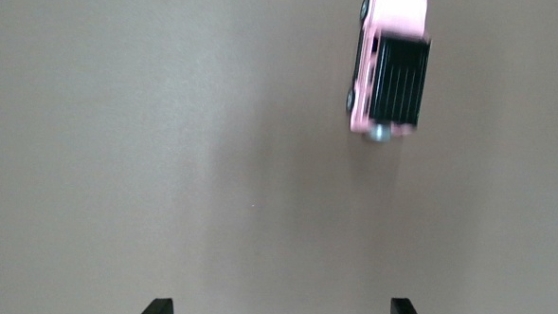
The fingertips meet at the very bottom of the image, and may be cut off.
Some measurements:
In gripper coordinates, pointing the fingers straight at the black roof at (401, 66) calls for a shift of 3.3 inches to the right and 5.0 inches up.
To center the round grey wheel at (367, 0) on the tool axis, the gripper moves 2.4 inches to the right and 7.4 inches up.
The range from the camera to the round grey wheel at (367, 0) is 12.2 inches.
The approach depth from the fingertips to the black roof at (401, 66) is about 5.0 inches.
